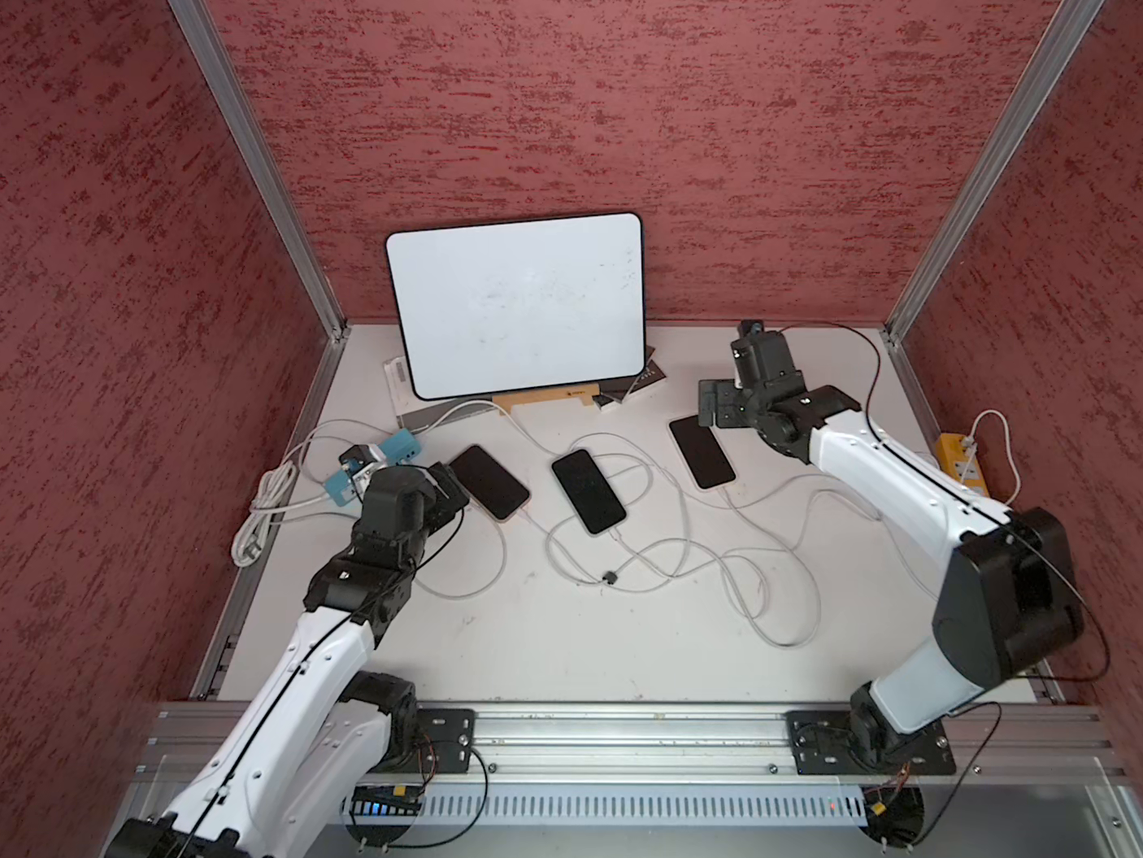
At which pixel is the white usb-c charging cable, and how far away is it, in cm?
(502, 539), 93.5 cm
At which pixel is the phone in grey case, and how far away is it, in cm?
(596, 503), 97.4 cm
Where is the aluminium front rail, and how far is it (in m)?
(658, 747), 0.767 m
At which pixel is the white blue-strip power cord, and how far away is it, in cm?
(279, 478), 99.7 cm
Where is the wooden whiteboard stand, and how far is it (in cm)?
(555, 394), 105.4 cm
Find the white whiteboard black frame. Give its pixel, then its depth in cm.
(502, 305), 99.2 cm
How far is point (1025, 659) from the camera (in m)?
0.456
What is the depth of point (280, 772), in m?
0.447
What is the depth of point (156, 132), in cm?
75.8
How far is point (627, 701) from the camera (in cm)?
78.9
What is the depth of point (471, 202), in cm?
104.8
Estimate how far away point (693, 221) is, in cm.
107.8
